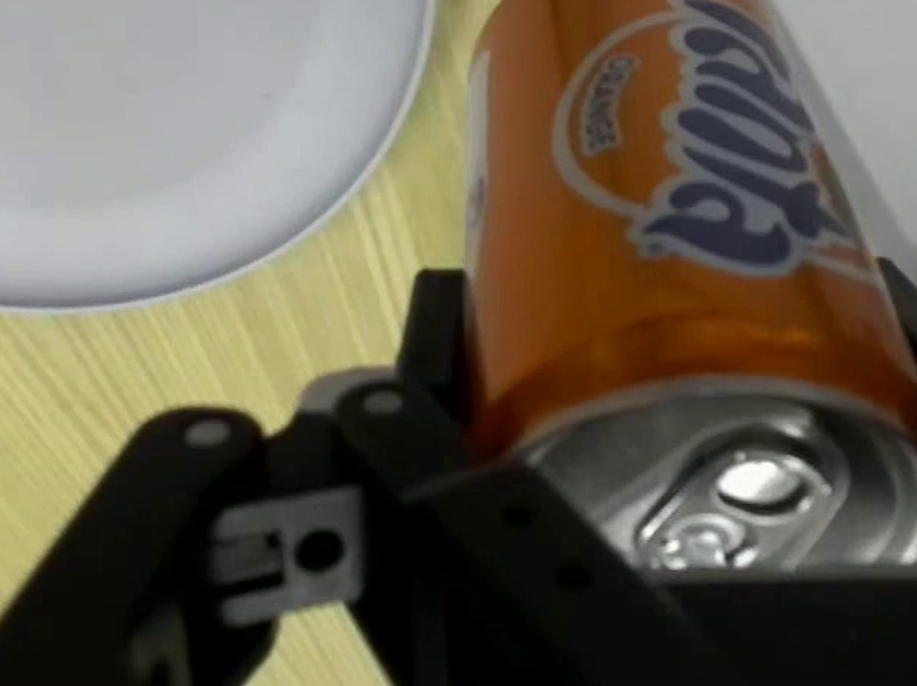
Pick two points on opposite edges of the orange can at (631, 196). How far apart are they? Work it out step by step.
Actual size ≈ 5.2 cm
Endpoints: (468, 198), (841, 195)
Size in the image = √((841 − 468)² + (198 − 195)²) = 373 px
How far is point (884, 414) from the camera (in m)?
0.12
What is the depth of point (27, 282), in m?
0.37
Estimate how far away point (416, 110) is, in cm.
34.3
